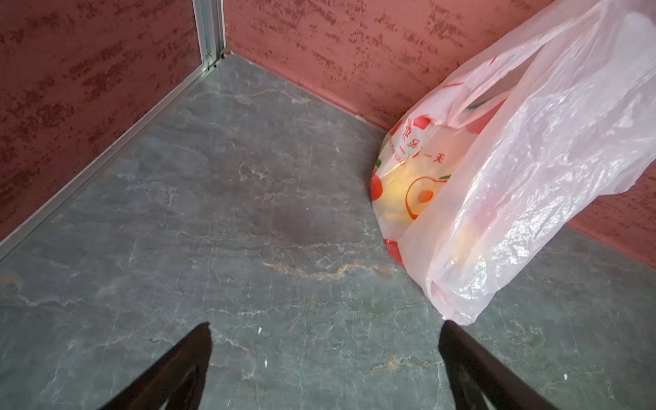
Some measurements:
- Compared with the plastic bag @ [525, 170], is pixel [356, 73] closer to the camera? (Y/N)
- N
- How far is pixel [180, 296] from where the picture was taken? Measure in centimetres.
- It's about 23.7 centimetres away.
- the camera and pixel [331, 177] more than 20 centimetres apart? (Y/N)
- Y
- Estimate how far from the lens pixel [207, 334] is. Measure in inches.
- 3.7 inches, roughly.
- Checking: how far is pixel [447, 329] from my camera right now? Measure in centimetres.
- Its depth is about 9.0 centimetres.
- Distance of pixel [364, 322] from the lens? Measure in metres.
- It's 0.277 metres away.
